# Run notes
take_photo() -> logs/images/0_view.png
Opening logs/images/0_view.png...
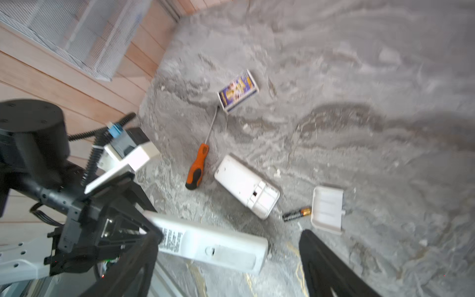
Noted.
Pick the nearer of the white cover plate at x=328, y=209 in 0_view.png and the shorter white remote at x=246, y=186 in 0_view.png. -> The white cover plate
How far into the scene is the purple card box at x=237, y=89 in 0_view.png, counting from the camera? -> 14.9 inches
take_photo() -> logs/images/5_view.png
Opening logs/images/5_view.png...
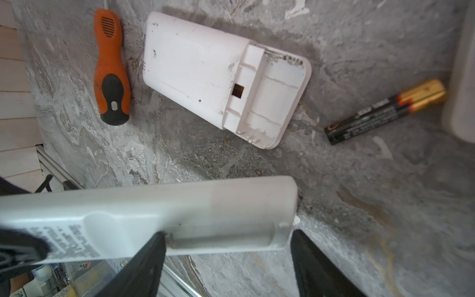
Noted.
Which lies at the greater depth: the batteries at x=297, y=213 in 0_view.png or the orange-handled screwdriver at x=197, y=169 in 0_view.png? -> The orange-handled screwdriver
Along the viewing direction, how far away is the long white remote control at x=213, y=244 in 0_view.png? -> 8.6 inches
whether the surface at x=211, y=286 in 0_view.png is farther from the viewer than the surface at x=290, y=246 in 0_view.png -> Yes
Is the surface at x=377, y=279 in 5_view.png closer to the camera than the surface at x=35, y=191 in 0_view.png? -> Yes
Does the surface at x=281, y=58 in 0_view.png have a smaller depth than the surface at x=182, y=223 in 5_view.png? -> No
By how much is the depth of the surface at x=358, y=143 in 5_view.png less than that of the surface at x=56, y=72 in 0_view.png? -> 16.4 inches
